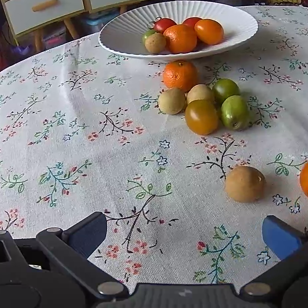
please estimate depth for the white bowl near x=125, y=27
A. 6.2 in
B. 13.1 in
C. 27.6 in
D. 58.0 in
B. 13.1 in

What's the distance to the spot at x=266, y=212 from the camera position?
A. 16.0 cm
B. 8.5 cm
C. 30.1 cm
A. 16.0 cm

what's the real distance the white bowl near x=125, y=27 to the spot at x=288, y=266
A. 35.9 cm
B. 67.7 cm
A. 35.9 cm

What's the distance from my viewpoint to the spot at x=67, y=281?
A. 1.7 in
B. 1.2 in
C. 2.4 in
C. 2.4 in

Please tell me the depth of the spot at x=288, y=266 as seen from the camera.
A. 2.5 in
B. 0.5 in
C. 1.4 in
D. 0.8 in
A. 2.5 in

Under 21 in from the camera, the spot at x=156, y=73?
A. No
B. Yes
B. Yes

